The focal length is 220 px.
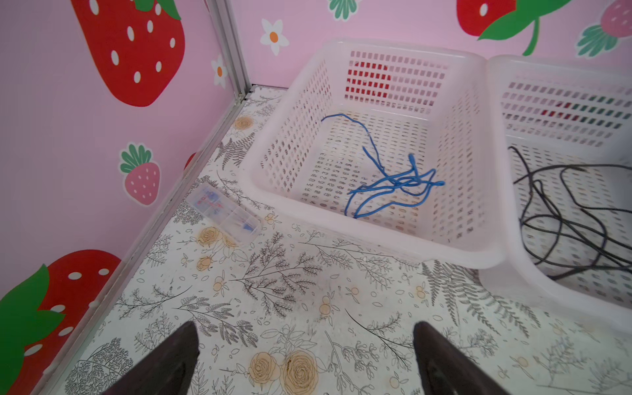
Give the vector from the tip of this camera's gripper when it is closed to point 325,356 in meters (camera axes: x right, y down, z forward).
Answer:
(0.021, 0.099, 0.143)

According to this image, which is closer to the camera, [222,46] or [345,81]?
[345,81]

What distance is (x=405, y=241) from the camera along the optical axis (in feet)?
0.619

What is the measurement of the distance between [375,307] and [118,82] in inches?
16.89

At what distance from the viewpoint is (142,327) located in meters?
0.261

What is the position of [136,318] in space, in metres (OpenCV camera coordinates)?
(-0.206, 0.125, 0.267)

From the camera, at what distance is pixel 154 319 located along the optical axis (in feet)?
0.869

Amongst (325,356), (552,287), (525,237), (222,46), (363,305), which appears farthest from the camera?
(222,46)

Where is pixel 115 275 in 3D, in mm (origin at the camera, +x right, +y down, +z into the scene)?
(-293, 97, 338)

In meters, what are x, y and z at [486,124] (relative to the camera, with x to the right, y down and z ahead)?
(0.213, -0.092, 0.262)

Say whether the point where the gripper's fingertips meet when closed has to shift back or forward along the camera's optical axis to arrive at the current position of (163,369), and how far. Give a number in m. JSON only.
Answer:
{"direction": "back", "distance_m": 0.023}

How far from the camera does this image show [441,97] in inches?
15.29

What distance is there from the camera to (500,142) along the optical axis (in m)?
0.235

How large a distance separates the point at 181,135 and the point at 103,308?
285 mm

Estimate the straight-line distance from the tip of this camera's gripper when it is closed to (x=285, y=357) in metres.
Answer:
0.178

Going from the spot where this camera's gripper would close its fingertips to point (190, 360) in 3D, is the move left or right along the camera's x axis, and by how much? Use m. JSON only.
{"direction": "left", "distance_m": 0.045}

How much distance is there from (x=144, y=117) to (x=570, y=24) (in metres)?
0.668

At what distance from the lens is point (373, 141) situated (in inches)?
15.63

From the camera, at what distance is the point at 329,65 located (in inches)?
15.78

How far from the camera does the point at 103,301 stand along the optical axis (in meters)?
0.319

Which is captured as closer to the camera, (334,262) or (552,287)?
(552,287)

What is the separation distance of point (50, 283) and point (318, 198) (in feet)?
1.134

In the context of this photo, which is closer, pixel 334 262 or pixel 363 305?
pixel 363 305

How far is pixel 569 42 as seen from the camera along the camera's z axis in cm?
35.5

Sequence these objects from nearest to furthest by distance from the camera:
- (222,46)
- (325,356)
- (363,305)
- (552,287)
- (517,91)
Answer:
(552,287), (325,356), (363,305), (517,91), (222,46)

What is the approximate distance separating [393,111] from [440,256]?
13.08 inches

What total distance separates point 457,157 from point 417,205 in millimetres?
76
